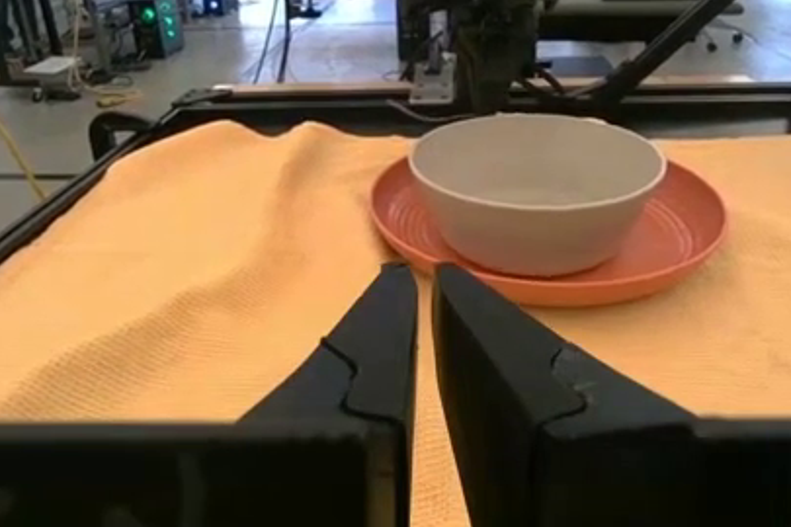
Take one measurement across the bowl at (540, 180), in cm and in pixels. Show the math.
Real size ≈ 13.6 cm
Edge pixels: (422, 196), (649, 196)
Size in pixels = 649 - 422 = 227 px
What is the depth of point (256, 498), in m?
0.036
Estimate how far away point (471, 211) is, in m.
0.388
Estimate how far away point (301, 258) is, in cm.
45.4
